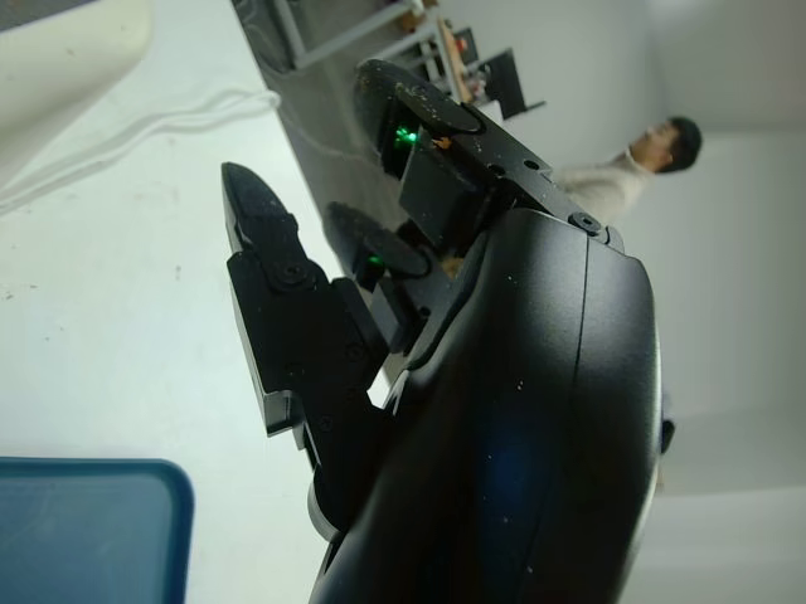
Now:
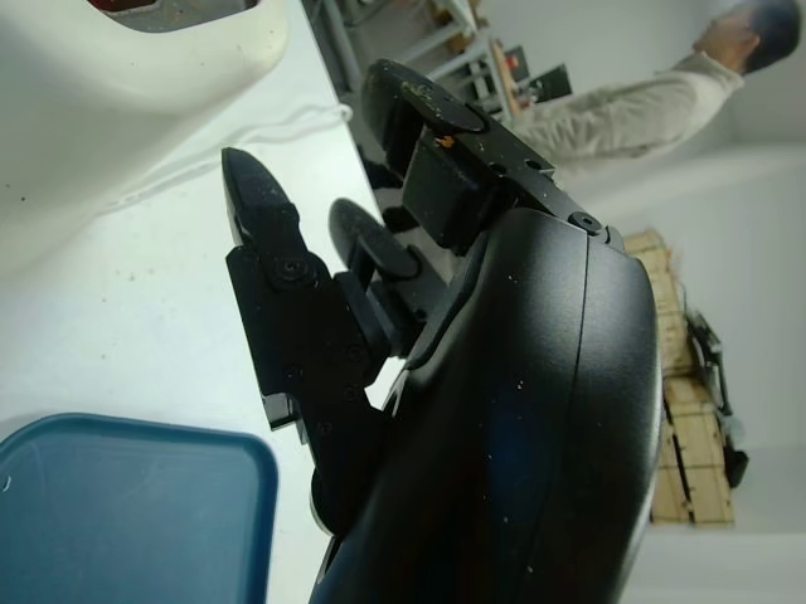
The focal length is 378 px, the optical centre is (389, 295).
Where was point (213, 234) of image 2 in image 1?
[113, 241]
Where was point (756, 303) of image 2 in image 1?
[683, 283]
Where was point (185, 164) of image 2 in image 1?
[74, 161]
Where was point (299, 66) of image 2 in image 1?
[218, 46]
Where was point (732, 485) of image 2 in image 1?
[662, 452]
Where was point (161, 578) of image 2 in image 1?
out of view
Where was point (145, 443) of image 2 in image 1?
[32, 481]
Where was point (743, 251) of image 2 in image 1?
[673, 234]
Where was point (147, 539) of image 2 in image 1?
[43, 582]
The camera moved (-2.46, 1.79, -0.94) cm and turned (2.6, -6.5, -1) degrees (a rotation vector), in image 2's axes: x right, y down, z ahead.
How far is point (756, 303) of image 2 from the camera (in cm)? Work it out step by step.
Match in image 1: (683, 283)
Lens distortion: small
Without the rotation = (683, 283) rotated by (-2.6, 6.5, 1) degrees = (759, 306)
Parallax in x = 759 − 756 = 3 px, too small to triangulate
Depth ≈ 282.1 cm
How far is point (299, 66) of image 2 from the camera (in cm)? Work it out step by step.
Match in image 1: (218, 46)
Lens distortion: small
Without the rotation = (218, 46) rotated by (-2.6, 6.5, 1) degrees = (275, 77)
Parallax in x = 275 − 299 = -24 px
Pixels from centre = 275 − 389 = -114 px
Depth = (focal length × move right − pixels from centre × move ahead) / parallax = (378 × (-2.46) − (-114) × (-0.94)) / (-24) = (-929.88 − 107.16) / (-24) = -1037.04 / (-24) = 43.2 cm
